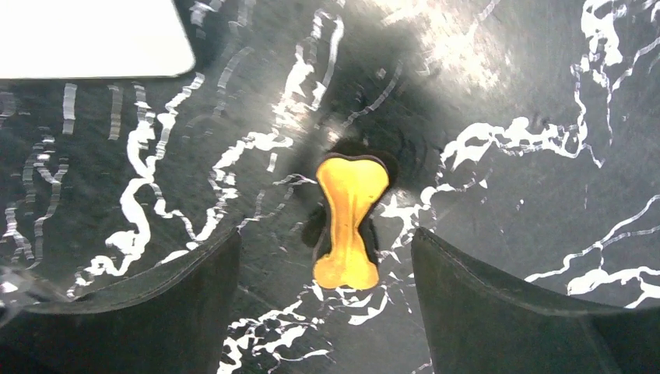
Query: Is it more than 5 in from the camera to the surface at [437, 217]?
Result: Yes
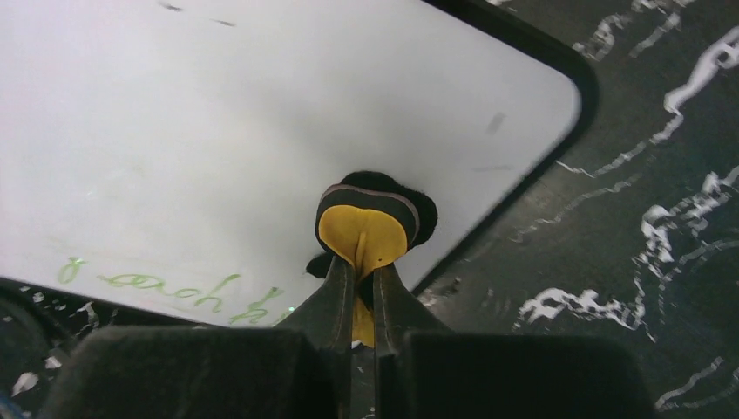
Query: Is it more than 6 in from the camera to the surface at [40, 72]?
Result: No
